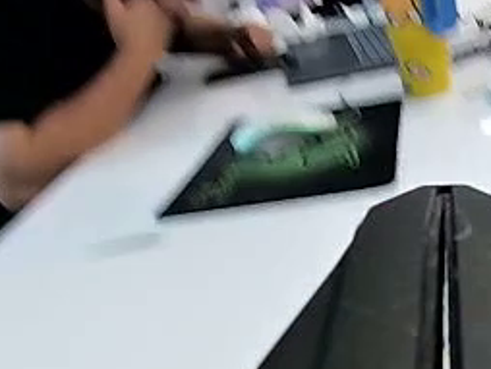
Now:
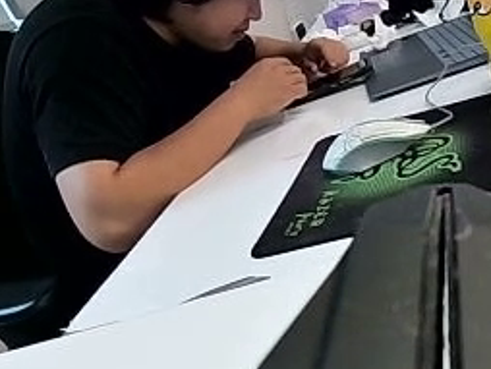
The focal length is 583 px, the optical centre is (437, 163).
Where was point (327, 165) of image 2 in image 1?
[236, 145]
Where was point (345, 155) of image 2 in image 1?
[254, 138]
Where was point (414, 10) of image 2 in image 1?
[341, 3]
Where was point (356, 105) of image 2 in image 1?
[273, 87]
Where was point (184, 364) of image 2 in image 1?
[79, 306]
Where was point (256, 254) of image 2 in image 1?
[157, 217]
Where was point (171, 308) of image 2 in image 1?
[70, 258]
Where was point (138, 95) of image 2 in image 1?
[54, 55]
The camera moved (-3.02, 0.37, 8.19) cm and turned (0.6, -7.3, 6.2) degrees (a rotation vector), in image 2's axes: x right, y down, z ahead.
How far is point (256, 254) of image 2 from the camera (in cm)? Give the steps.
Same point in image 1: (157, 217)
Lens distortion: small
Without the rotation = (157, 217) rotated by (-0.6, 7.3, -6.2) degrees = (250, 245)
Shift in y = 245 - 254 = -9 px, too small to triangulate
Depth ≈ 52.7 cm
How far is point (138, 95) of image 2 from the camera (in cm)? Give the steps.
Same point in image 1: (54, 55)
Lens distortion: small
Without the rotation = (54, 55) rotated by (-0.6, 7.3, -6.2) degrees = (145, 104)
Shift in y = 104 - 95 = 9 px, too small to triangulate
Depth ≈ 78.3 cm
